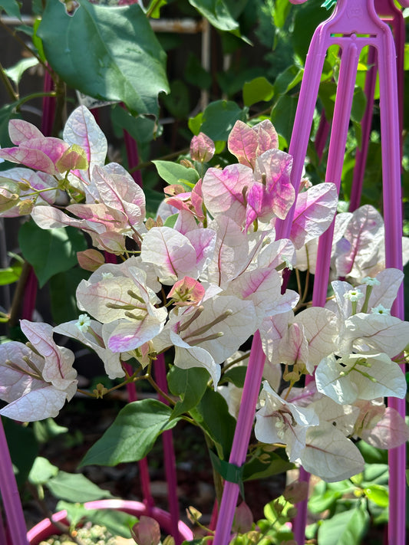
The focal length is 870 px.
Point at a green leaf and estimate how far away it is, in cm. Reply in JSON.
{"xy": [131, 433], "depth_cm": 57.3}
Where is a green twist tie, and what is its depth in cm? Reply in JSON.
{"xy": [229, 471], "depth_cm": 54.7}
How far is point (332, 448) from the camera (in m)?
0.536
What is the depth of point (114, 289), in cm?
49.8
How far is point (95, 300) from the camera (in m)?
0.499
